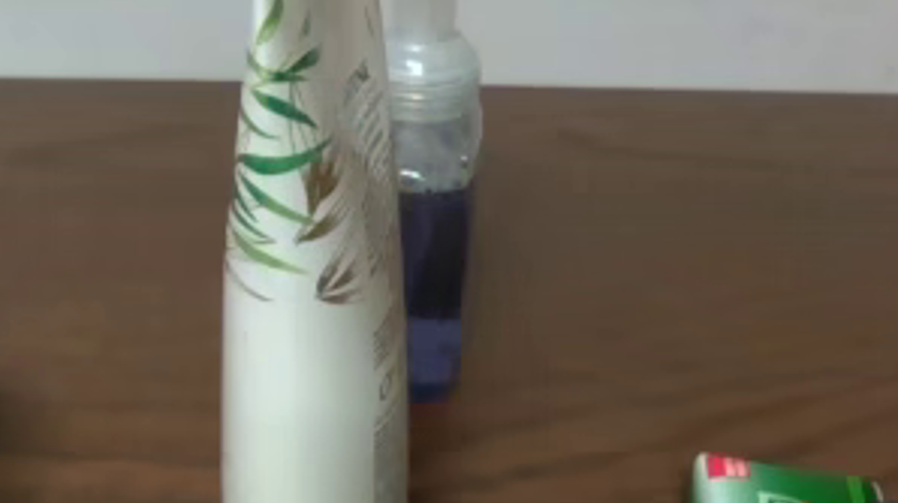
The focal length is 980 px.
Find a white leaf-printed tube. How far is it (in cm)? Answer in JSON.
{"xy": [314, 302], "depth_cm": 20.1}
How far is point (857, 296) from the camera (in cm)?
43.7
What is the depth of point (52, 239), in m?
0.451
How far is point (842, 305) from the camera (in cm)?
43.1
